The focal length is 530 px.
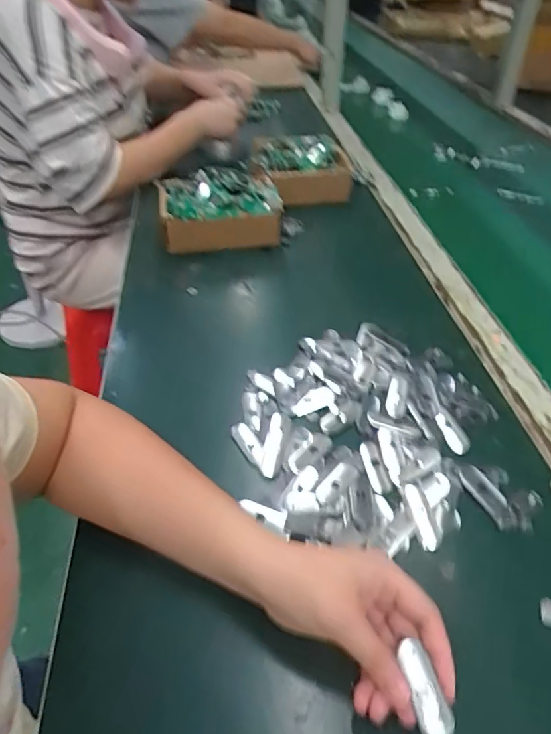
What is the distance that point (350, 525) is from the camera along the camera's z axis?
407 millimetres

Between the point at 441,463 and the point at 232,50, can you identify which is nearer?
the point at 441,463

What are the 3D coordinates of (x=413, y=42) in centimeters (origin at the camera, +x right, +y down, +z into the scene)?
(43.6, -102.2, 166.8)

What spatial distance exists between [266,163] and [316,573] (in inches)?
27.10

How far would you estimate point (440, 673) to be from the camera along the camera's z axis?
30.4 centimetres

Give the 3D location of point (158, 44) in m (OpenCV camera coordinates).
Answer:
(-0.285, -0.784, 1.287)

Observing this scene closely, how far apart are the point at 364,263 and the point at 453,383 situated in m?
0.279

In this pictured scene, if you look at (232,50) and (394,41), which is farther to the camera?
(394,41)

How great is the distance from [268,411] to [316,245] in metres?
0.345

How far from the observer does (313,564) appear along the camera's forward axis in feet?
1.099

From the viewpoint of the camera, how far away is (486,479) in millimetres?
441

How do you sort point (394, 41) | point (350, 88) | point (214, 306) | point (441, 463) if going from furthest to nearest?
point (394, 41)
point (350, 88)
point (214, 306)
point (441, 463)

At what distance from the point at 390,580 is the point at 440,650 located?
0.046 meters

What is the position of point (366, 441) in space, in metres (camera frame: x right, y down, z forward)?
(0.083, 0.068, 0.485)

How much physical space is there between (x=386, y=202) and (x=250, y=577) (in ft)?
2.163

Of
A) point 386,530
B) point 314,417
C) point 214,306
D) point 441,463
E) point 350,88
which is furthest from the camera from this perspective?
point 350,88

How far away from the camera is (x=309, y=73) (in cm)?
138.6

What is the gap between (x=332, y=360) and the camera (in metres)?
0.551

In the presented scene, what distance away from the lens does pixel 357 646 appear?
1.016 feet

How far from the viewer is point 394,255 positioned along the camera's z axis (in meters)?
0.730

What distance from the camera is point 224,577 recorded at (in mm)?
359
